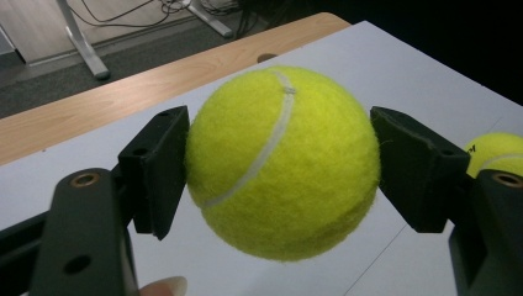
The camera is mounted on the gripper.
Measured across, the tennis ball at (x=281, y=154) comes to 5.6 centimetres.
